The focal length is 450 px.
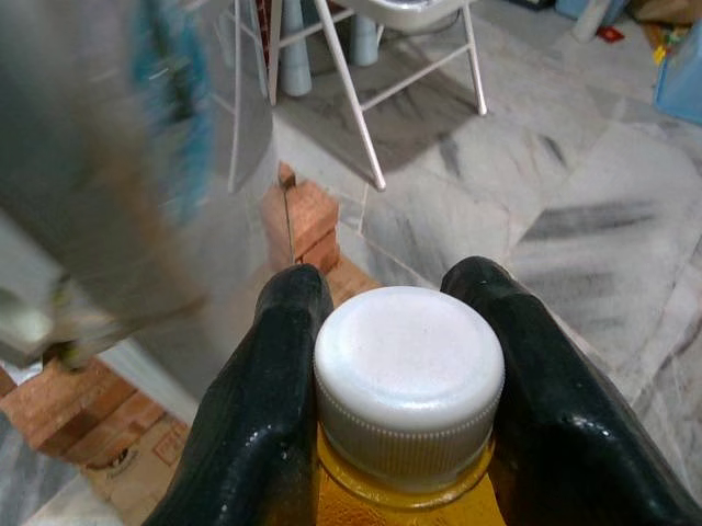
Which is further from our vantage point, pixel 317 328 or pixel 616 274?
pixel 616 274

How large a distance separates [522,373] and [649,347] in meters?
1.034

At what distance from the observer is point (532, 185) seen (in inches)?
43.67

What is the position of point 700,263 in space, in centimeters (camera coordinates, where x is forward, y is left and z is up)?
(100.9, -79.7, -1.1)

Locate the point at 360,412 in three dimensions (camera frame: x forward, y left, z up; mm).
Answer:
(58, -1, -20)

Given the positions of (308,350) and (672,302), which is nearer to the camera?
(308,350)

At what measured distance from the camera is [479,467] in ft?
0.219

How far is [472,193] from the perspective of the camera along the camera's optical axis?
1.085 metres

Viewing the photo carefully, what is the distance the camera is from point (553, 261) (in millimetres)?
990

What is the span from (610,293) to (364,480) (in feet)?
3.454

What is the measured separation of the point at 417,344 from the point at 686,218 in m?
1.296

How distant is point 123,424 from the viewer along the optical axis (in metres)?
0.701

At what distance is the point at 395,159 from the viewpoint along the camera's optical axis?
1.134 meters

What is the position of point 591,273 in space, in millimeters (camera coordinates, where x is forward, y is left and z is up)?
(980, -533, -33)

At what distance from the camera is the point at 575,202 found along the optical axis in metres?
1.087

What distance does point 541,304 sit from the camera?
7.6 centimetres

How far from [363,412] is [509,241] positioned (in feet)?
3.356

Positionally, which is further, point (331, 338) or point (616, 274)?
point (616, 274)

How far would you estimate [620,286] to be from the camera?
966 millimetres

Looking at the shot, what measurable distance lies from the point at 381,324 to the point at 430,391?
0.014 metres

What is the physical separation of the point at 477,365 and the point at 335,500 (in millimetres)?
30
